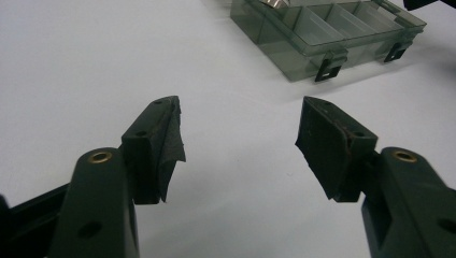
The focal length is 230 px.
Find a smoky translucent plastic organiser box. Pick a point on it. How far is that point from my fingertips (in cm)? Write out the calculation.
Where the fingertips would meet: pixel (238, 119), depth ≈ 10.8 cm
Smoky translucent plastic organiser box: pixel (318, 37), depth ≈ 23.6 cm
Ahead = object depth - fingertip depth = 23.6 - 10.8 = 12.8 cm
Right of the fingertips ≈ 8.7 cm
Down from the fingertips ≈ -8.9 cm
Distance = sqrt(ahead^2 + right^2 + down^2) = sqrt(12.8^2 + 8.7^2 + (-8.9)^2) = 17.9 cm
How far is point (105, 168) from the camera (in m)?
0.068
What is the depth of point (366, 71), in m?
0.267
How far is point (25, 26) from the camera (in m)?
0.204
